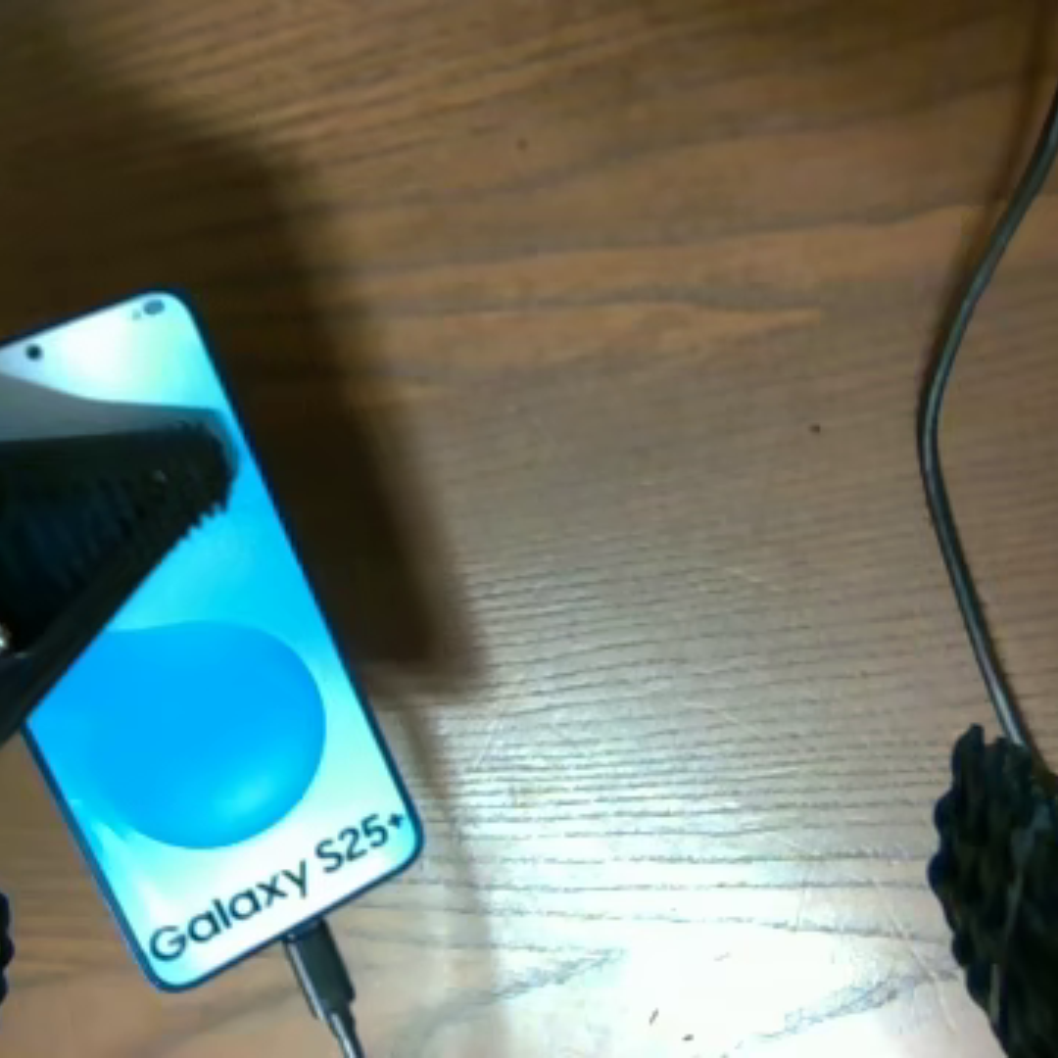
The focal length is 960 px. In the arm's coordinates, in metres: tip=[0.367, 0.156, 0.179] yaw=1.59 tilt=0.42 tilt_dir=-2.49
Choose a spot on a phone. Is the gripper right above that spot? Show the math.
Phone: at (204, 739)
Where the gripper would land: (605, 588)
Offset right in the image ≈ -0.087 m
Offset up in the image ≈ -0.028 m
Image right, in the arm's axes = (cos(yaw), sin(yaw)) = (cos(1.59), sin(1.59)) = (-0.019, 1.000)
Image up, in the arm's axes = (-sin(yaw), cos(yaw)) = (-1.000, -0.019)
Move = offset right × image right + offset up × image up = -0.087 × (-0.019, 1.000) + (-0.028) × (-1.000, -0.019) = (0.030, -0.086) m
Goal = tip + move = (0.367, 0.156) + (0.030, -0.086) = (0.397, 0.070) m
Distance to move = √(0.030² + (-0.086)²) = 0.091 m
Lined up (within 0.02 m)? 0.091 ≥ 0.02, so no
